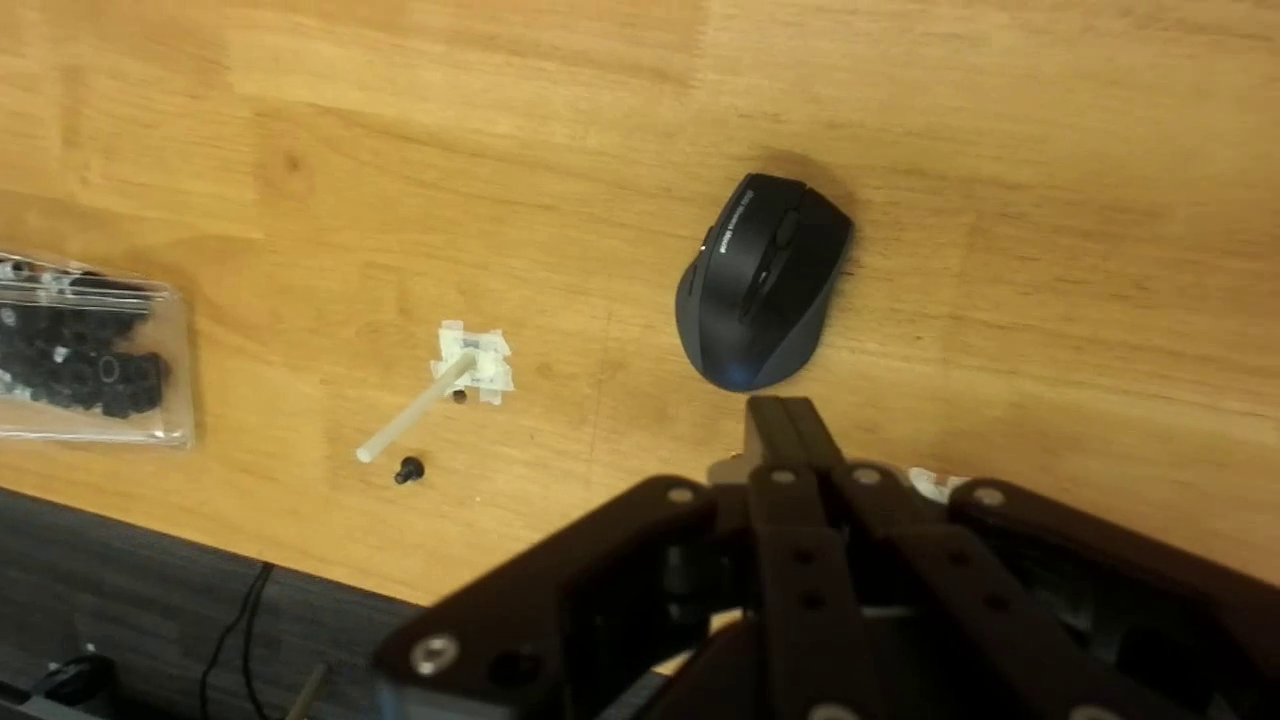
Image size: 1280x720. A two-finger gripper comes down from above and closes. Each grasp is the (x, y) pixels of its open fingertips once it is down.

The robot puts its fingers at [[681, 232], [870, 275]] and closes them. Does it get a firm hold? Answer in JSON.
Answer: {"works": true}

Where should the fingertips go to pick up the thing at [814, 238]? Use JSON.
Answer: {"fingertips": [[663, 265], [849, 312]]}

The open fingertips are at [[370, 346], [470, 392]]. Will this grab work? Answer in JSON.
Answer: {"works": false, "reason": "misses"}

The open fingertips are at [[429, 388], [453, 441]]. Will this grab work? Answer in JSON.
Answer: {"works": false, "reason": "misses"}

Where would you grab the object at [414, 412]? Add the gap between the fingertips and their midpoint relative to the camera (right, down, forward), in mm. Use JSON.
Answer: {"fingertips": [[375, 406], [429, 428]], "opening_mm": 28, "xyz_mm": [-113, 26, 345]}

